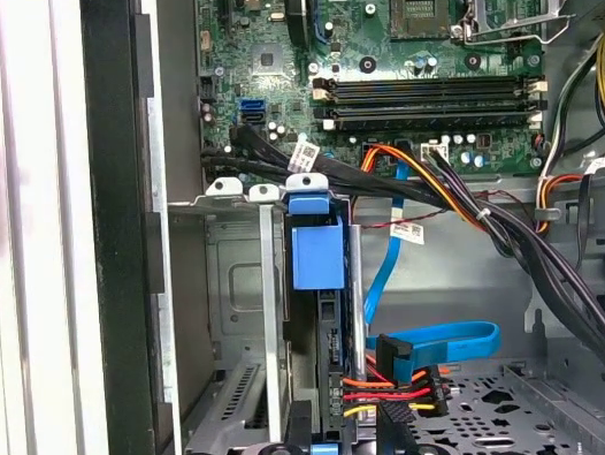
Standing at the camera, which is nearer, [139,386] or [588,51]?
[139,386]

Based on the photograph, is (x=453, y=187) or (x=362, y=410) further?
(x=453, y=187)

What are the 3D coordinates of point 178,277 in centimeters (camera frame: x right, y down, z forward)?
(-7.2, 2.9, 26.6)

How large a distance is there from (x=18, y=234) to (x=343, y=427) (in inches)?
11.84

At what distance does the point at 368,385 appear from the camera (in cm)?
19.4

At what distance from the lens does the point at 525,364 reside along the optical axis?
341 millimetres

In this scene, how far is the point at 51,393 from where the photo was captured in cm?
35.9

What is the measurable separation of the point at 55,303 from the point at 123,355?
0.220m

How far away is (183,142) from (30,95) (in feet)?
0.530

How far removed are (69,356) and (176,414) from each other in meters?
0.221

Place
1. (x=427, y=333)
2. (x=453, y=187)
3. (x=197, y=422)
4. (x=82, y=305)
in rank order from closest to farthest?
(x=427, y=333)
(x=197, y=422)
(x=453, y=187)
(x=82, y=305)

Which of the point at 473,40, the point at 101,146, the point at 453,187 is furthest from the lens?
the point at 473,40

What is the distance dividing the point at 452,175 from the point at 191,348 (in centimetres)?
19.4

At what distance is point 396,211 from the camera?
11.24 inches

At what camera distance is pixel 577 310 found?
0.221 meters

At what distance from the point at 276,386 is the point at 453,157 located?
215 mm

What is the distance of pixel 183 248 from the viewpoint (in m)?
0.283

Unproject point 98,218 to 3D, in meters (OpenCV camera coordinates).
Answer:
(-0.078, -0.003, 0.176)

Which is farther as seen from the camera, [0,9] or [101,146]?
[0,9]

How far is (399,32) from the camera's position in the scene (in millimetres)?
327

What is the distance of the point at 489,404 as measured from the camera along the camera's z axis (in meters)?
0.284

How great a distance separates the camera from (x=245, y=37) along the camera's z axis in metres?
0.332

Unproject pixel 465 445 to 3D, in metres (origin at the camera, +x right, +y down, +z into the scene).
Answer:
(0.087, 0.116, 0.235)
